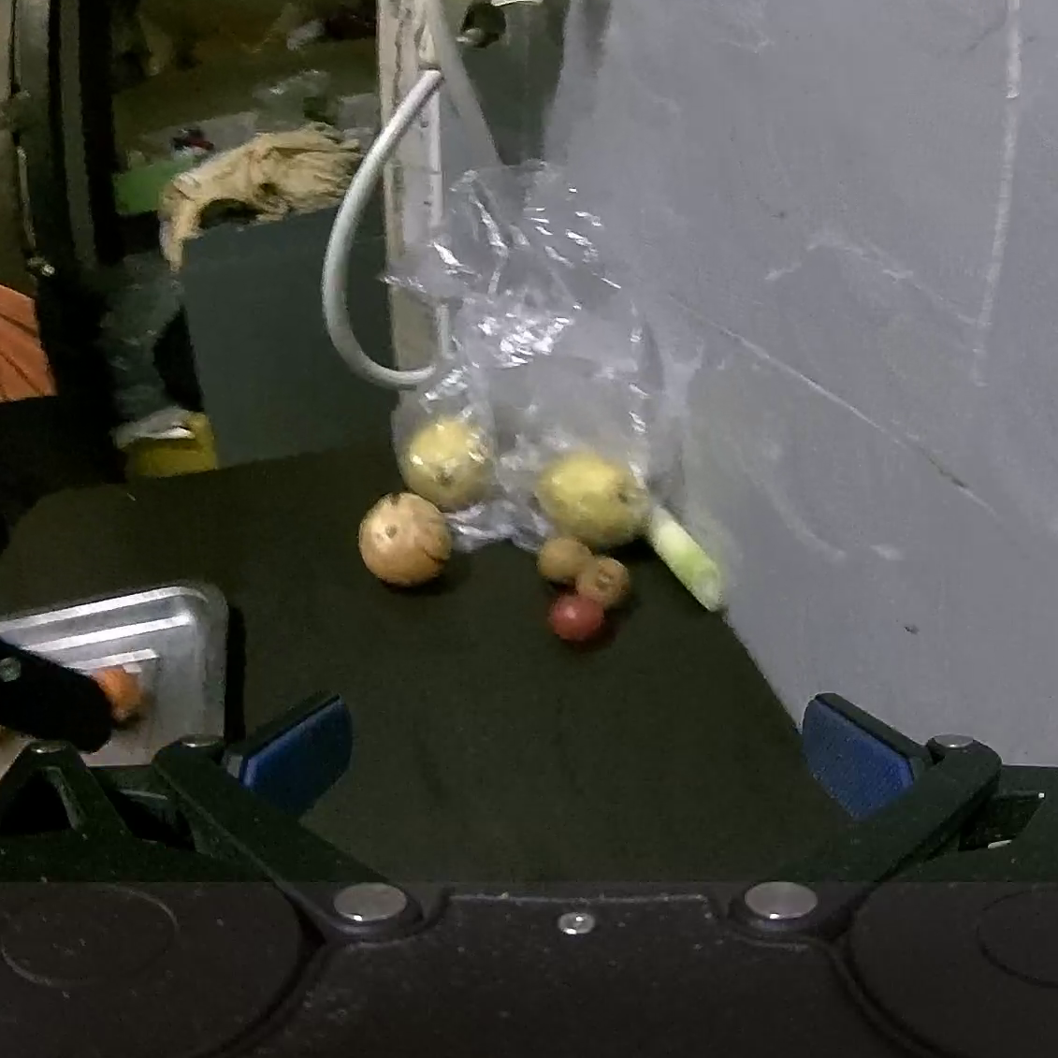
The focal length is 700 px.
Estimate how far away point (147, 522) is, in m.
0.430
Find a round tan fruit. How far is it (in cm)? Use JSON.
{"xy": [406, 540], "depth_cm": 35.7}
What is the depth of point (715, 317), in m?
0.329
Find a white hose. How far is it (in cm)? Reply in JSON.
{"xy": [334, 274], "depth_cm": 56.1}
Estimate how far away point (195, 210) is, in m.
1.160
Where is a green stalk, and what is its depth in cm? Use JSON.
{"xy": [687, 557], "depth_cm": 37.4}
